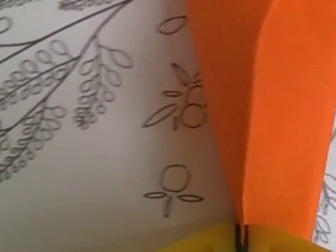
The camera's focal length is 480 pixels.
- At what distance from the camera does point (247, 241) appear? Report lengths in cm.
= 8.3
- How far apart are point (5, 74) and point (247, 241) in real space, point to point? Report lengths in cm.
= 5.3
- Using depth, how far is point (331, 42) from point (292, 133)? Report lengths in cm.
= 2.2
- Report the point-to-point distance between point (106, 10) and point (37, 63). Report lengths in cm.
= 1.6
